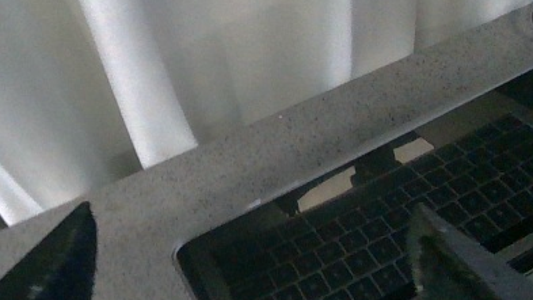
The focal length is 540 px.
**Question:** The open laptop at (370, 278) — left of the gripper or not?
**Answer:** No

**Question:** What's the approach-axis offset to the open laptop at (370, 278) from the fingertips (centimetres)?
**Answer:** The axial distance from the jaws to the open laptop at (370, 278) is 18.2 centimetres.

